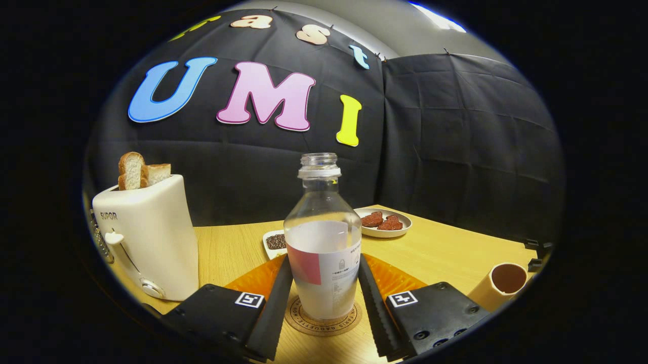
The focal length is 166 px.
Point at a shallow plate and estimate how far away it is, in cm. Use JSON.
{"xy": [385, 233], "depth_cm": 38.4}
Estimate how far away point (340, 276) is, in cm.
10.5
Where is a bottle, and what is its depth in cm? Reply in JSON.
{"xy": [323, 243], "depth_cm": 10.2}
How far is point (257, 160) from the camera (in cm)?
50.4
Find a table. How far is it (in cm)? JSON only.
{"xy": [446, 247], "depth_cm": 32.9}
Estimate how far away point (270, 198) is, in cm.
56.0
